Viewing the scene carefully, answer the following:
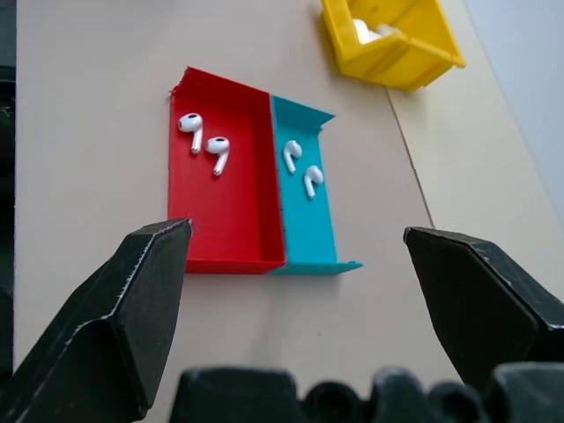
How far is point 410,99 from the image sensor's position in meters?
0.471

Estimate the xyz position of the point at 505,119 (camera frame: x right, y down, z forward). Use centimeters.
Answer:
(41.1, -16.6, 62.6)

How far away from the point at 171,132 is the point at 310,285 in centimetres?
15.7

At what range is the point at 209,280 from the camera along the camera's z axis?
23.3 cm

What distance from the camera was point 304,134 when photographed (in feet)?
1.088

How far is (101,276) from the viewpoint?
2.54 inches

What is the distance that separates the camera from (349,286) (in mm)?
291

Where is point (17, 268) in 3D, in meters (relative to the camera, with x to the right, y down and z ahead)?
(-0.137, 0.030, 0.180)

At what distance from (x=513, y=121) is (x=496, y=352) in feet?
2.382

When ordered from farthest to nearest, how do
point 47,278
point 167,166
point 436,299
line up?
point 167,166 → point 47,278 → point 436,299

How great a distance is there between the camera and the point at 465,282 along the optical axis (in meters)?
0.074

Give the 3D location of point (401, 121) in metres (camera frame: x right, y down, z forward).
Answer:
(0.155, -0.113, 0.437)

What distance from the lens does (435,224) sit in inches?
15.49

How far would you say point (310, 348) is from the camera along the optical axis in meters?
0.252

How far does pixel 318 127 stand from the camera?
13.20 inches

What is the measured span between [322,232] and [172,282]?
22.3 cm

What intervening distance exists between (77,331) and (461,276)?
0.075m

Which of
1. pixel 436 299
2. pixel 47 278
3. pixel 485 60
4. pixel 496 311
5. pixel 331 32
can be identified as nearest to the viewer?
pixel 496 311

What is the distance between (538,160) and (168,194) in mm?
656

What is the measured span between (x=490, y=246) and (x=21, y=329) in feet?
0.677

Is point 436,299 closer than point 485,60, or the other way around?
point 436,299

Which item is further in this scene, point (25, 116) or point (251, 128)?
point (251, 128)

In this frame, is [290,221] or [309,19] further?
[309,19]
